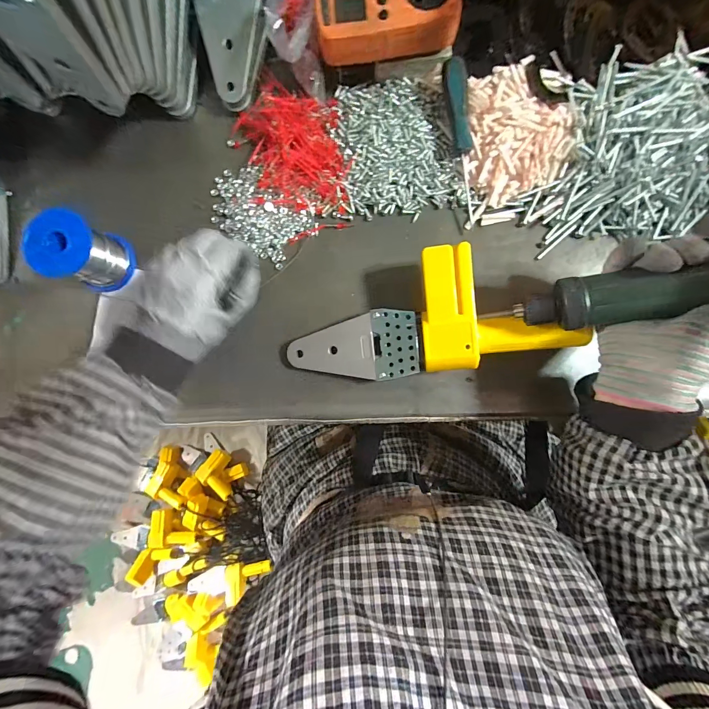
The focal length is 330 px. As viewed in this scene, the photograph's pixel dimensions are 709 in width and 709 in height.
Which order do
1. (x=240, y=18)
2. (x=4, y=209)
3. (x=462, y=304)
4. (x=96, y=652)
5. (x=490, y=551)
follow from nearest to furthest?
(x=490, y=551)
(x=462, y=304)
(x=240, y=18)
(x=4, y=209)
(x=96, y=652)

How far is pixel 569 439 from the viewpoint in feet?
0.968

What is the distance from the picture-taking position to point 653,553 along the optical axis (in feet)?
0.865

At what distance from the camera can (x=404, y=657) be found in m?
0.171

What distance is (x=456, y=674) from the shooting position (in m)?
0.175

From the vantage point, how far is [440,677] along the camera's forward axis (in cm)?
16.9

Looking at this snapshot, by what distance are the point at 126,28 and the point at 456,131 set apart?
0.995ft

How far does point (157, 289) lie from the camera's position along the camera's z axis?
26.3 cm

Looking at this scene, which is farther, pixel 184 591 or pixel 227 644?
pixel 184 591

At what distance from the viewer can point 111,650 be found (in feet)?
4.122

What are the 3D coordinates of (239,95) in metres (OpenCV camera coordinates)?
(-0.121, -0.272, 0.351)

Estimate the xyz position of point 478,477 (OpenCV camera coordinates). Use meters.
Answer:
(0.153, 0.151, 0.412)

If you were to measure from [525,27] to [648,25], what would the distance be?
121 mm

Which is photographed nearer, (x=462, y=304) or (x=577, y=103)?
(x=462, y=304)

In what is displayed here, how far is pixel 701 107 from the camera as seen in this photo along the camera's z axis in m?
0.325

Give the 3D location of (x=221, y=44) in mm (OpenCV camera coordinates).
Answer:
(-134, -312, 337)

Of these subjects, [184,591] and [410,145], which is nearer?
[410,145]

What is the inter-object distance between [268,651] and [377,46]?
0.476m

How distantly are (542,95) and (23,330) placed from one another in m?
0.612

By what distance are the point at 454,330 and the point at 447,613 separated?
0.666 feet

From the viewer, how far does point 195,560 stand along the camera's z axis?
43.71 inches

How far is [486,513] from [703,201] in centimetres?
37.3

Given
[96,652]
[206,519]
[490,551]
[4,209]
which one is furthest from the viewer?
[96,652]
